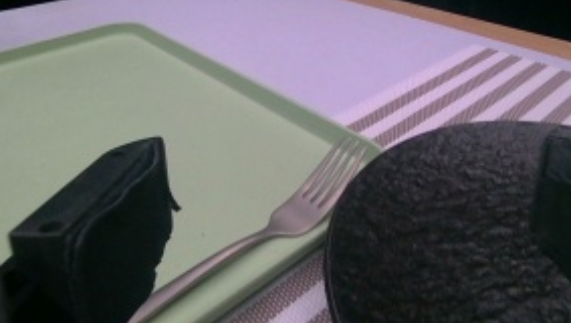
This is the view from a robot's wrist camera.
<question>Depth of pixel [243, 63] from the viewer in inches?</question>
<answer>15.5</answer>
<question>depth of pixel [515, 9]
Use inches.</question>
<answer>64.0</answer>
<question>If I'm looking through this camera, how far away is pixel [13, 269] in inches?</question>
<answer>2.5</answer>
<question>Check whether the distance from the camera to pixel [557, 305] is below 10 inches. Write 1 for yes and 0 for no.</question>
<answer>1</answer>
